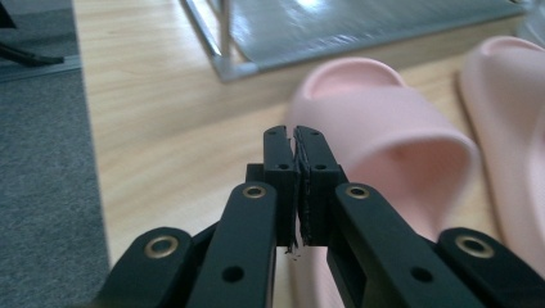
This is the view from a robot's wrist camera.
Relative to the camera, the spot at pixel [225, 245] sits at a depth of 2.2 inches.
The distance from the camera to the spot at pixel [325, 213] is 3.2 inches.
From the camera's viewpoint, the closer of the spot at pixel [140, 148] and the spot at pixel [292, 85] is the spot at pixel [140, 148].
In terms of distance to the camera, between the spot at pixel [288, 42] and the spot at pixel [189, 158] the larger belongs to the spot at pixel [288, 42].
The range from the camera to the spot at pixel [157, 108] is 9.2 inches.
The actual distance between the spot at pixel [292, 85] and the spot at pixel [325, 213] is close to 8.0 inches.
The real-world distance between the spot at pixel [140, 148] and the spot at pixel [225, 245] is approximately 7.1 inches.
